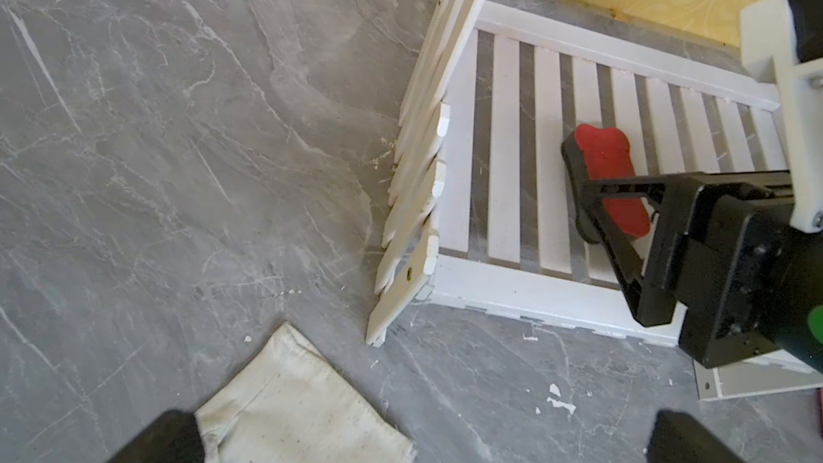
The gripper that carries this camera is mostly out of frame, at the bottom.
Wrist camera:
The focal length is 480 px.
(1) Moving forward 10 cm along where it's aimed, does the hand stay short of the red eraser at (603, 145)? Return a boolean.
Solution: true
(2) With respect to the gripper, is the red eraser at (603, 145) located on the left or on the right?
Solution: right
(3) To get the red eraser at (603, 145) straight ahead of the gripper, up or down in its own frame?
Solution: down
